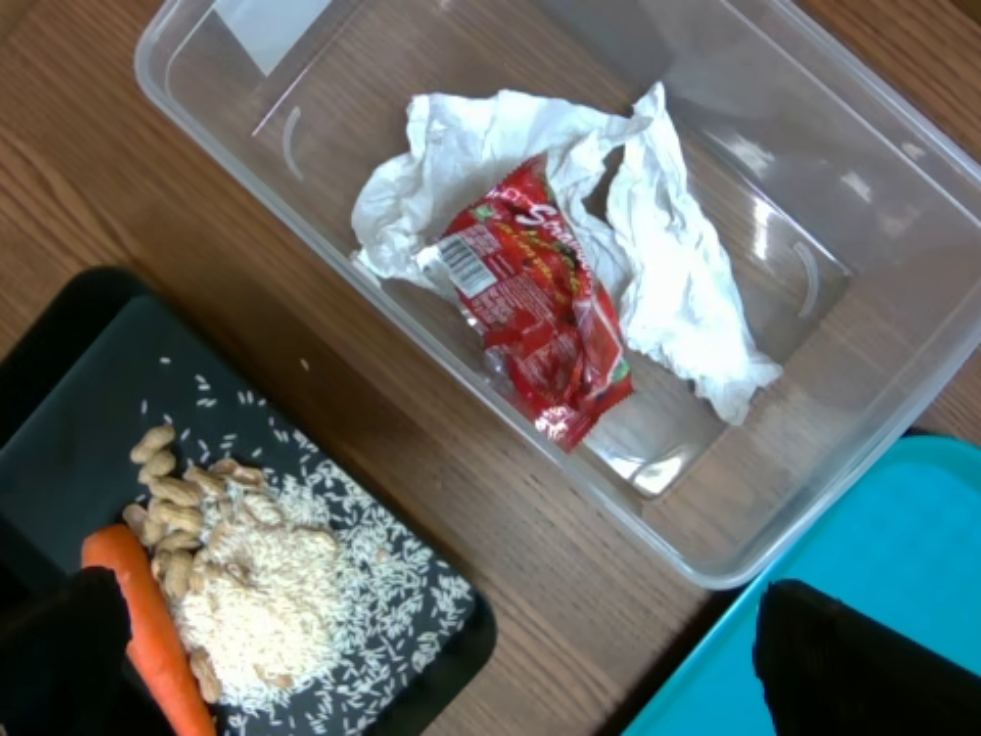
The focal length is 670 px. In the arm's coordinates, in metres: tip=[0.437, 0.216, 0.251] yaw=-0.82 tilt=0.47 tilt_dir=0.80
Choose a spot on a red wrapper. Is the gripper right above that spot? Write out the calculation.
Red wrapper: at (511, 258)
Spot straight below the gripper: (455, 442)
Offset right in the picture: about 0.025 m
Offset up in the picture: about 0.087 m
Picture right, in the arm's axes = (cos(yaw), sin(yaw)) = (cos(-0.82), sin(-0.82)) = (0.682, -0.731)
Picture up, in the arm's axes = (-sin(yaw), cos(yaw)) = (0.731, 0.682)
Move = offset right * picture right + offset up * picture up = 0.025 * (0.682, -0.731) + 0.087 * (0.731, 0.682) = (0.081, 0.041) m
Goal = tip + move = (0.437, 0.216) + (0.081, 0.041) = (0.518, 0.257) m
Length of the move = sqrt(0.081^2 + 0.041^2) = 0.091 m
Lined up (within 0.02 m)? 0.091 >= 0.02, so no
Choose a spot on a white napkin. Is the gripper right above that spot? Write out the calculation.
White napkin: at (657, 256)
Spot straight below the gripper: (455, 442)
Offset right in the picture: about 0.095 m
Offset up in the picture: about 0.092 m
Picture right, in the arm's axes = (cos(yaw), sin(yaw)) = (cos(-0.82), sin(-0.82)) = (0.682, -0.731)
Picture up, in the arm's axes = (-sin(yaw), cos(yaw)) = (0.731, 0.682)
Move = offset right * picture right + offset up * picture up = 0.095 * (0.682, -0.731) + 0.092 * (0.731, 0.682) = (0.132, -0.007) m
Goal = tip + move = (0.437, 0.216) + (0.132, -0.007) = (0.569, 0.209) m
Length of the move = sqrt(0.132^2 + (-0.007)^2) = 0.132 m
Lined up (within 0.02 m)? 0.132 >= 0.02, so no
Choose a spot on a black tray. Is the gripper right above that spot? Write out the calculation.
Black tray: at (25, 461)
Spot straight below the gripper: (455, 442)
Offset right in the picture: about -0.234 m
Offset up in the picture: about -0.013 m
Picture right, in the arm's axes = (cos(yaw), sin(yaw)) = (cos(-0.82), sin(-0.82)) = (0.682, -0.731)
Picture up, in the arm's axes = (-sin(yaw), cos(yaw)) = (0.731, 0.682)
Move = offset right * picture right + offset up * picture up = -0.234 * (0.682, -0.731) + (-0.013) * (0.731, 0.682) = (-0.169, 0.162) m
Goal = tip + move = (0.437, 0.216) + (-0.169, 0.162) = (0.268, 0.378) m
Length of the move = sqrt((-0.169)^2 + 0.162^2) = 0.234 m
Lined up (within 0.02 m)? 0.234 >= 0.02, so no
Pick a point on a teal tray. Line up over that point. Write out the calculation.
Teal tray: at (943, 548)
Spot straight below the gripper: (455, 442)
Offset right in the picture: about 0.247 m
Offset up in the picture: about -0.052 m
Picture right, in the arm's axes = (cos(yaw), sin(yaw)) = (cos(-0.82), sin(-0.82)) = (0.682, -0.731)
Picture up, in the arm's axes = (-sin(yaw), cos(yaw)) = (0.731, 0.682)
Move = offset right * picture right + offset up * picture up = 0.247 * (0.682, -0.731) + (-0.052) * (0.731, 0.682) = (0.130, -0.216) m
Goal = tip + move = (0.437, 0.216) + (0.130, -0.216) = (0.567, 0.000) m
Length of the move = sqrt(0.130^2 + (-0.216)^2) = 0.252 m
Already lined up (within 0.02 m)? 0.252 >= 0.02, so no
